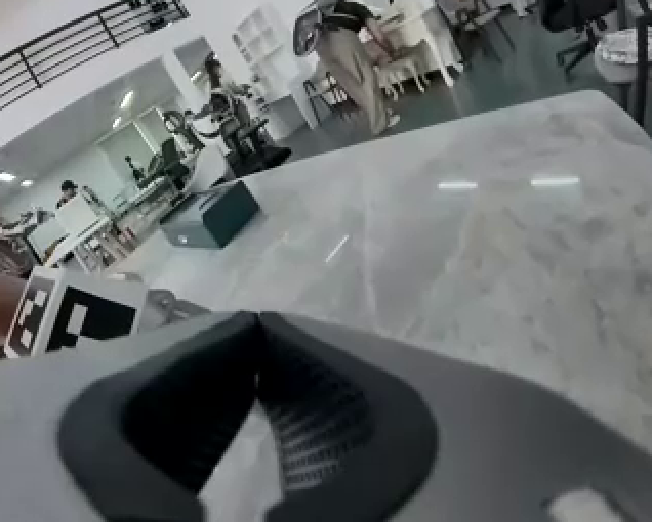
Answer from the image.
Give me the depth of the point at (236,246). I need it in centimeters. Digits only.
61.0
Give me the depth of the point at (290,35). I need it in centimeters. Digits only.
347.5
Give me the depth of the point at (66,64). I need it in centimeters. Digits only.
305.1
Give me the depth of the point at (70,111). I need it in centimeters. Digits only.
342.6
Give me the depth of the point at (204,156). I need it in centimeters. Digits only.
184.5
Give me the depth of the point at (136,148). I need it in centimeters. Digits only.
571.7
